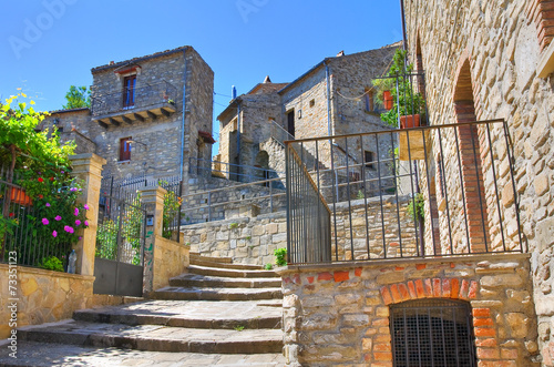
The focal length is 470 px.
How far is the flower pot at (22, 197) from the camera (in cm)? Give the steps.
Edge pixels: (10, 193), (32, 200)
True span ≈ 28.8 cm
Apparent span = √((32 − 10)² + (200 − 193)²) = 23 px
Distance = focal length × true span ÷ apparent span = 470 × 28.8 ÷ 23 = 588.5 cm
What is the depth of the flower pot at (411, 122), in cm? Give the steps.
Edge pixels: (399, 122), (420, 120)
True span ≈ 34.6 cm
Apparent span = √((420 − 399)² + (122 − 120)²) = 21 px
Distance = focal length × true span ÷ apparent span = 470 × 34.6 ÷ 21 = 774.4 cm
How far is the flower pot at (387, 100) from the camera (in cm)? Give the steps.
Edge pixels: (388, 90), (388, 110)
True span ≈ 40.2 cm
Apparent span = 110 − 90 = 20 px
Distance = focal length × true span ÷ apparent span = 470 × 40.2 ÷ 20 = 944.7 cm
